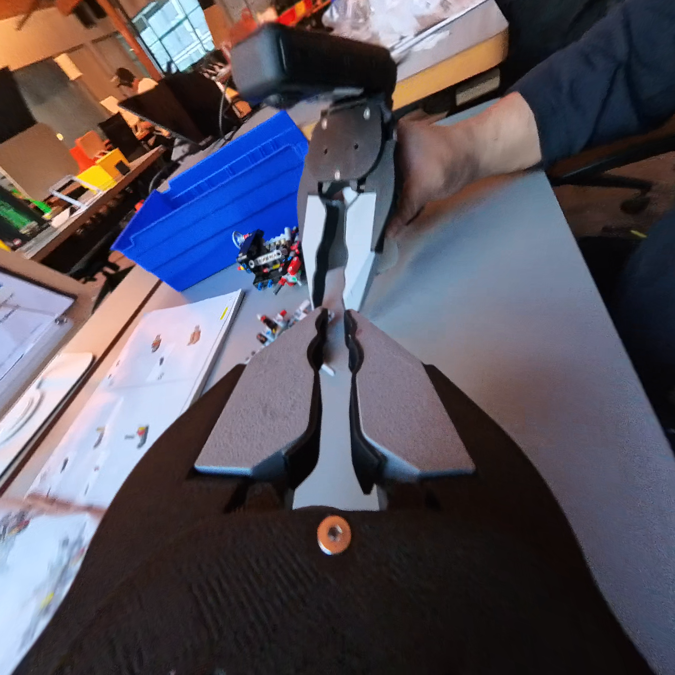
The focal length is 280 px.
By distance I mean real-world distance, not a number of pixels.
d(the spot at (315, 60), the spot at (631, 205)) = 53.7 inches
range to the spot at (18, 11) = 174.1 inches
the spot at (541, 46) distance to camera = 25.5 inches
